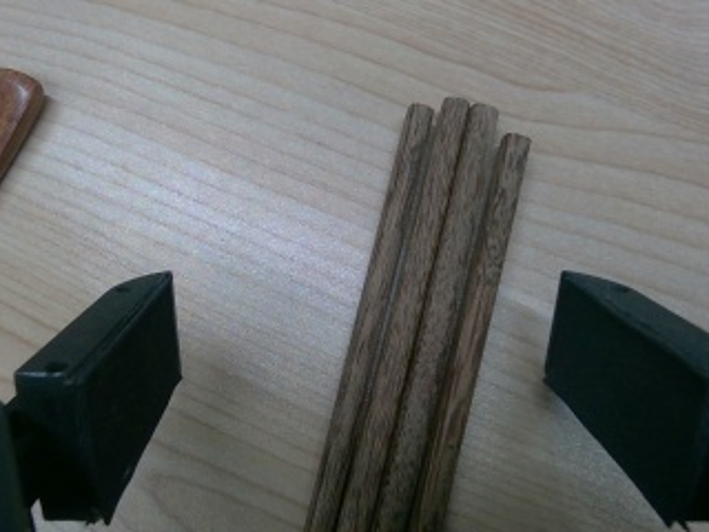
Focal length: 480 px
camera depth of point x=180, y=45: 13.5 cm
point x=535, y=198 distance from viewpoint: 12.2 cm
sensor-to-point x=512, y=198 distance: 11.6 cm
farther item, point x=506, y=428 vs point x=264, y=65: point x=264, y=65
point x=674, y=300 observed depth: 11.6 cm
